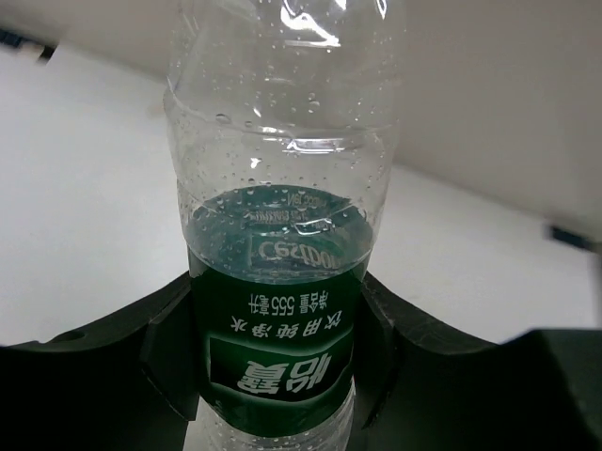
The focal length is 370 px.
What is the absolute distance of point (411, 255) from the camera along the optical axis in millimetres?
574

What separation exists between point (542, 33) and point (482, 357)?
1.485ft

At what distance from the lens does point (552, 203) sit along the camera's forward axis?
63.9cm

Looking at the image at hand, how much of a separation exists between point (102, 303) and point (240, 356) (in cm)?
39.2

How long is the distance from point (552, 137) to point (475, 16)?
230 millimetres

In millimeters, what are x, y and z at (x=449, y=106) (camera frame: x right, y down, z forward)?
(206, -162, 486)

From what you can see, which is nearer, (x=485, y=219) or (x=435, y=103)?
(x=435, y=103)

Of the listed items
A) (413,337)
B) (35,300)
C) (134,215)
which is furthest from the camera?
(134,215)

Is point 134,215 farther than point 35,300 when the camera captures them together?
Yes

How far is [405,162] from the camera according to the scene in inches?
24.29

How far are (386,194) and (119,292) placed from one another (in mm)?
388

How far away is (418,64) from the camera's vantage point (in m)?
0.44

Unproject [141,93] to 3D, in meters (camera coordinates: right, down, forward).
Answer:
(-0.214, -0.191, 0.516)

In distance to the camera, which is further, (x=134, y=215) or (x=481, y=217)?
(x=481, y=217)

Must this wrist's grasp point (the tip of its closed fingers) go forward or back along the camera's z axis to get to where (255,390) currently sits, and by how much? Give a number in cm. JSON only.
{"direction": "back", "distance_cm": 4.3}

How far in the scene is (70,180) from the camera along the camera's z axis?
1.497 ft

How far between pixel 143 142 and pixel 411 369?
50.8 centimetres

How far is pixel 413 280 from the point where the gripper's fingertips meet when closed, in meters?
0.46

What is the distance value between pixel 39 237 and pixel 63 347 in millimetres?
451

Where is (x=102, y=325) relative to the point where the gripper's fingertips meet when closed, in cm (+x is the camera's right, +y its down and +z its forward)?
(-3.8, 0.5, -6.7)

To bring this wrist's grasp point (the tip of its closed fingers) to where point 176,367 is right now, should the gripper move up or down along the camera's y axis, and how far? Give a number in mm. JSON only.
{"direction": "down", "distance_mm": 20}

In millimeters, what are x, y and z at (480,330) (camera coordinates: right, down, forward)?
(291, 158, 573)

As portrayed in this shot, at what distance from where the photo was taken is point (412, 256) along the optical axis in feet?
1.88

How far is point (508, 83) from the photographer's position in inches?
17.04

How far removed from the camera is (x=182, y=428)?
10.6 cm

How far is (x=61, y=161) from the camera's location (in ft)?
1.51

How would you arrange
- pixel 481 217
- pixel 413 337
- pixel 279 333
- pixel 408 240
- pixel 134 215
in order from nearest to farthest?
pixel 413 337, pixel 279 333, pixel 134 215, pixel 408 240, pixel 481 217
